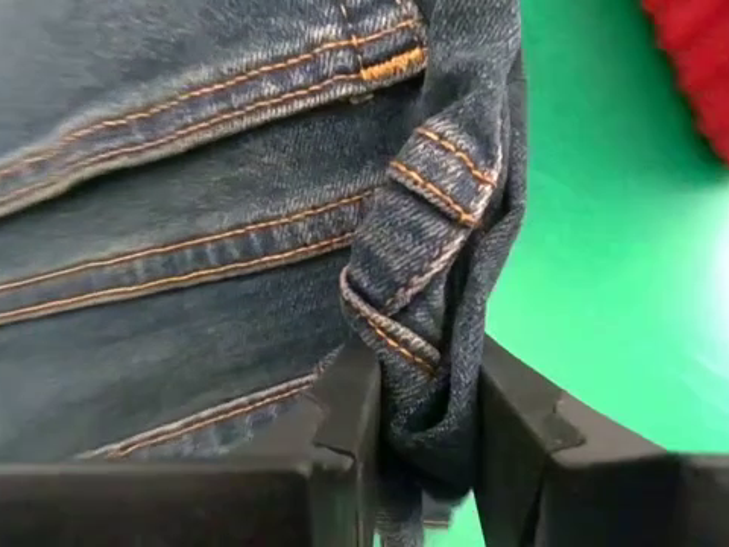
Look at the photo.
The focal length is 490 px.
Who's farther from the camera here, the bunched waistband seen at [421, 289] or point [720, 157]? point [720, 157]
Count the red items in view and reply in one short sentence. There is one red item in view.
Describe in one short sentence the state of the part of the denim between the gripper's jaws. It is bunched up and folded.
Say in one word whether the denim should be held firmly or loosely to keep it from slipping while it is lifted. Firmly
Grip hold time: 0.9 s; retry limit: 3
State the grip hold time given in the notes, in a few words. 0.9 seconds
